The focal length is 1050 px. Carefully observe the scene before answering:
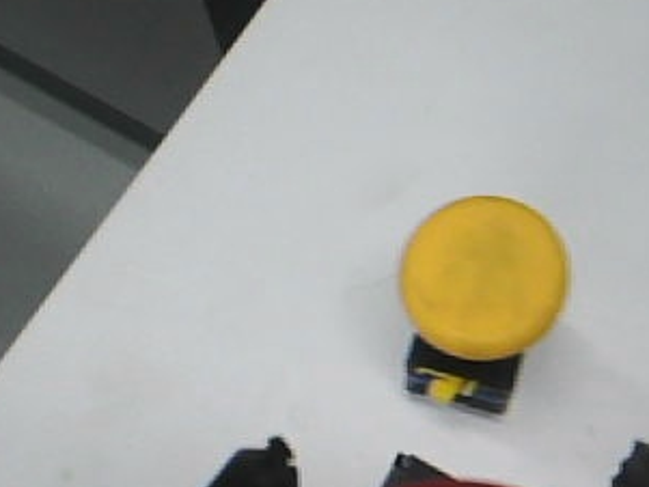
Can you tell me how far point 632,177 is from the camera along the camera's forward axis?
0.311 m

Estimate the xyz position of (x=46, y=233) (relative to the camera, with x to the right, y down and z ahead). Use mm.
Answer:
(-284, -9, 1141)

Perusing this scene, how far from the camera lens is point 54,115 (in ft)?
3.864

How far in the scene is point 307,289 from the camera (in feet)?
1.012

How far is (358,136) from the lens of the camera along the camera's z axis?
1.064 feet

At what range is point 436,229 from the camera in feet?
0.761

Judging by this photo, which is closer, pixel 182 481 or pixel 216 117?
pixel 182 481

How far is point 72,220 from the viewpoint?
114.4cm

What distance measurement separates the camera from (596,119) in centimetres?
31.9

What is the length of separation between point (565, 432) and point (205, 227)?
120mm

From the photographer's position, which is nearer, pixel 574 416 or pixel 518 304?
pixel 518 304

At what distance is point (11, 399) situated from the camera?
0.305 m

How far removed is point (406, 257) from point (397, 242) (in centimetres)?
8.1

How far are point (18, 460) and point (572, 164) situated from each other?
0.584ft

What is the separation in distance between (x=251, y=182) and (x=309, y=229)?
2.3 cm

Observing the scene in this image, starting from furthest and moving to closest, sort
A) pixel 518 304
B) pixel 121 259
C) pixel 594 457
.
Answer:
pixel 121 259
pixel 594 457
pixel 518 304

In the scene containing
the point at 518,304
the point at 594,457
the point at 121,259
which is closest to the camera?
the point at 518,304

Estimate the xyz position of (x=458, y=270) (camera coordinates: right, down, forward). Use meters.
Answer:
(0.029, 0.006, 0.228)

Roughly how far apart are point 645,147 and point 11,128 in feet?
3.184

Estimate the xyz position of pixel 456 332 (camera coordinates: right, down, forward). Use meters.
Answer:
(0.028, 0.019, 0.223)

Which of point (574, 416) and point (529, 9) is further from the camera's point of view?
point (529, 9)

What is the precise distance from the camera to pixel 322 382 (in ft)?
0.980

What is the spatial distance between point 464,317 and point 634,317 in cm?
9.3
